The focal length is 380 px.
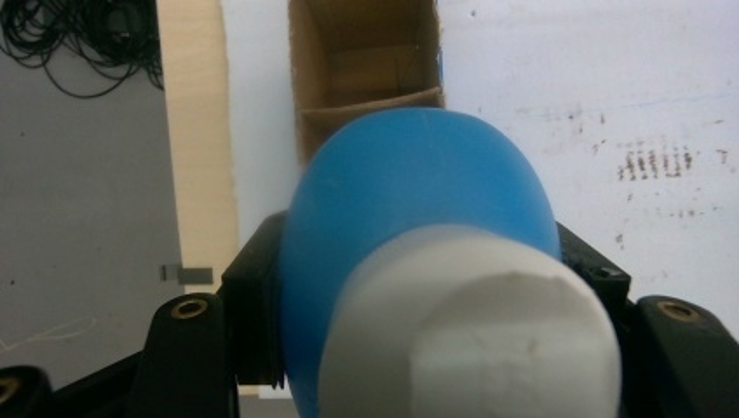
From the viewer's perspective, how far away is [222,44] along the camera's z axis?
0.44m

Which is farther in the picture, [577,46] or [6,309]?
[6,309]

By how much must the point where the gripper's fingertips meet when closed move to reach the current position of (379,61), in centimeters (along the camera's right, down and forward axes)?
(0.0, -16.8, 29.6)

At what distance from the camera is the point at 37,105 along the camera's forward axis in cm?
120.0

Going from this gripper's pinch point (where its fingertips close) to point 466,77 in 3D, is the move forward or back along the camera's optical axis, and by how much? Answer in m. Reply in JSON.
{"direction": "forward", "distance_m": 0.290}

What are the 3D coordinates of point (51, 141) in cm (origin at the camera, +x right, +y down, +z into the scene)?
(-101.8, -21.6, 119.9)

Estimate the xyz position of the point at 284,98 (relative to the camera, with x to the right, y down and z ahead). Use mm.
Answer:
(-97, -127, 432)

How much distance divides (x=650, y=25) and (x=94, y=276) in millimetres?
1482

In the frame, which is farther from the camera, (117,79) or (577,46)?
(117,79)

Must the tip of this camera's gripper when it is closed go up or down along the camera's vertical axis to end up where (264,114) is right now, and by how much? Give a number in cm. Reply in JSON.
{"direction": "up", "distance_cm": 11.7}

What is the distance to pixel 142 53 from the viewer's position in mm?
1134

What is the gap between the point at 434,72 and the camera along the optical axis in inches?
10.08

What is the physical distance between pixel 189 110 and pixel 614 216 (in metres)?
0.49

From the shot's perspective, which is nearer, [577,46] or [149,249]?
[577,46]

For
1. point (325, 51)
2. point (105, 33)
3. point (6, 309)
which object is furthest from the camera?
point (6, 309)

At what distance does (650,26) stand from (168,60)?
1.766ft

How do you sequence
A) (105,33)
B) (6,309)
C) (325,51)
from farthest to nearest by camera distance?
(6,309)
(105,33)
(325,51)

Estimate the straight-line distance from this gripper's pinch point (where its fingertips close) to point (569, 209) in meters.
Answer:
0.35

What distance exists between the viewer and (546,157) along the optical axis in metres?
0.40

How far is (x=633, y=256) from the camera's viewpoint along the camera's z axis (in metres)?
0.40

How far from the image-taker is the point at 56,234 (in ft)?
3.97

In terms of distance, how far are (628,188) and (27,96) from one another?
162.4 cm

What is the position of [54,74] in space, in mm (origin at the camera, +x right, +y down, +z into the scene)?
(-997, -429, 1188)

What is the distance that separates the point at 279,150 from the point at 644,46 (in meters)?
0.40

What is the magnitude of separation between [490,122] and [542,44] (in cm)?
9.7

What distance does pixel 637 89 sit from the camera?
38.7 centimetres

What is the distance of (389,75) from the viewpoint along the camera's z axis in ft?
1.34
